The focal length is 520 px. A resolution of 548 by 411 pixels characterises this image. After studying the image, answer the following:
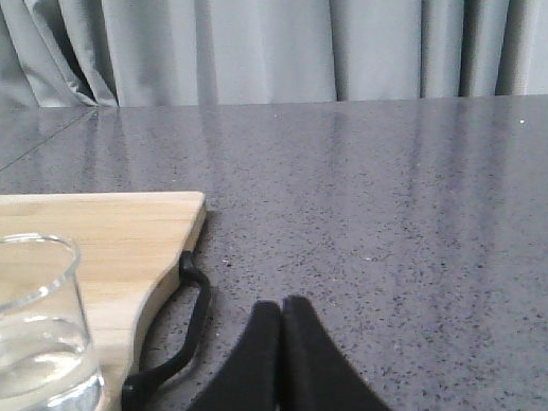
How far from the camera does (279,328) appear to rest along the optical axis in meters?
0.098

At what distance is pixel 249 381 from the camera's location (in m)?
0.080

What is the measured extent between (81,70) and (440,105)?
470 millimetres

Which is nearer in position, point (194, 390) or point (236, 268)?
point (194, 390)

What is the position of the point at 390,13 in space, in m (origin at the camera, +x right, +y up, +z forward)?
(0.146, 0.240, 0.644)

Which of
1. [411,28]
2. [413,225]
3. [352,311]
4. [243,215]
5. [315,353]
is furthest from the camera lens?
[411,28]

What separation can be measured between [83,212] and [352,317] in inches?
7.79

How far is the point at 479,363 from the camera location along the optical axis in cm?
23.2

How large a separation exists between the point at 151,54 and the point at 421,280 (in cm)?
52.5

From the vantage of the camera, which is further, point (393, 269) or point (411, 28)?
point (411, 28)

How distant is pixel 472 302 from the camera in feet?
0.895

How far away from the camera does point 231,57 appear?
69.7cm

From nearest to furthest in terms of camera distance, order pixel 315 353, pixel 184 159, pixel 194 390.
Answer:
pixel 315 353 → pixel 194 390 → pixel 184 159

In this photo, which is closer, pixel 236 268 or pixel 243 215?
pixel 236 268

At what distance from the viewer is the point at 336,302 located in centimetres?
27.9

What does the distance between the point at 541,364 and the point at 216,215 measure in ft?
0.759

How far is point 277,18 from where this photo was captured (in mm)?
649

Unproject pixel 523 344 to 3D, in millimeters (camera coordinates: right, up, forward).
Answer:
(116, -65, 242)

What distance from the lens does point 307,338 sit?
94 millimetres

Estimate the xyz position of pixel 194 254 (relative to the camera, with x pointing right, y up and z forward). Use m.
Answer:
(-0.051, -0.031, 0.333)

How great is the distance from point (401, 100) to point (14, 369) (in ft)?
1.982

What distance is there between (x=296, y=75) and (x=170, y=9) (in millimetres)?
185

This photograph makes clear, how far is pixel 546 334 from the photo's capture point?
24.7cm
